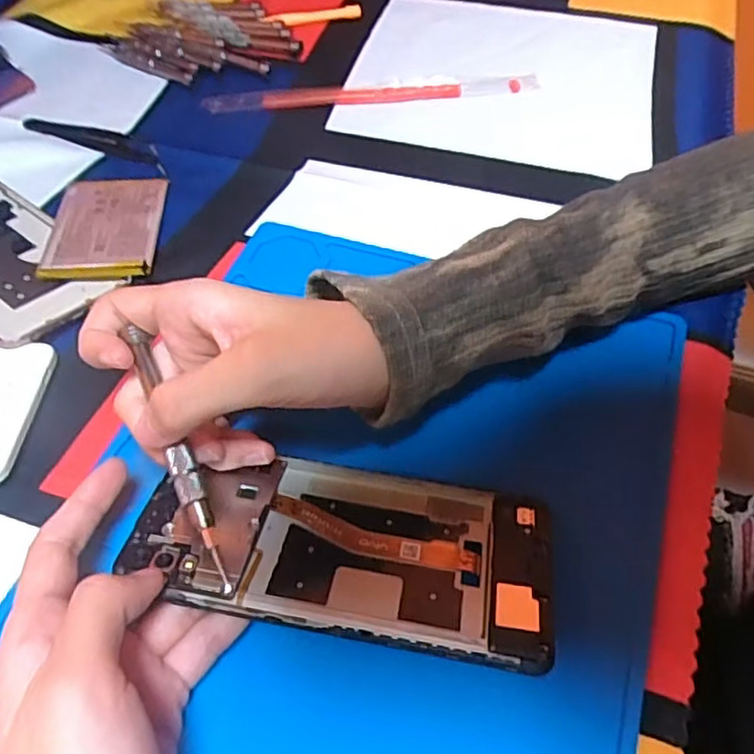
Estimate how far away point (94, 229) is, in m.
0.357
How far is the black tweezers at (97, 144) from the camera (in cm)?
41.2
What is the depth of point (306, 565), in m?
0.234
